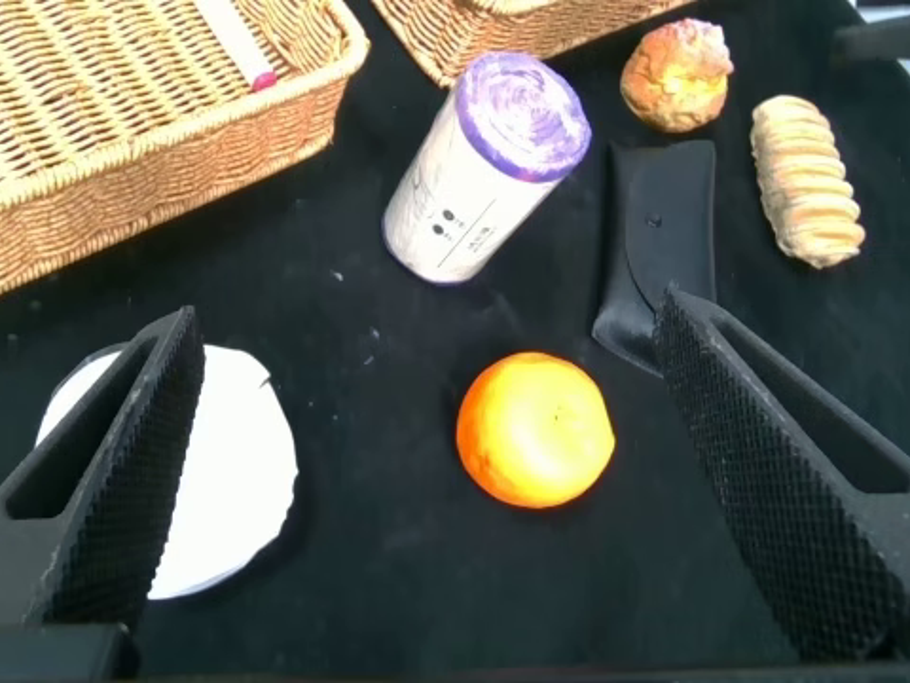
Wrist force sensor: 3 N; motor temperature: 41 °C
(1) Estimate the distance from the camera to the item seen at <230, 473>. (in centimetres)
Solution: 24.8
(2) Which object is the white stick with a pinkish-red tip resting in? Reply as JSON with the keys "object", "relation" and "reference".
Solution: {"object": "white stick with a pinkish-red tip", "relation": "in", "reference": "wicker basket"}
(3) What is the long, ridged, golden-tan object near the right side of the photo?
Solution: A ridged pastry or bread roll
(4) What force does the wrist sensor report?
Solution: 3 N
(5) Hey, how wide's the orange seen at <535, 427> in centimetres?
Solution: 7.3
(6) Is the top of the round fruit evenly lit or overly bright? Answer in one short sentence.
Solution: It is overly bright, with a washed-out yellow patch on top.
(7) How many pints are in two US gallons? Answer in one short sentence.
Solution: There are 16 US pints in two US gallons.
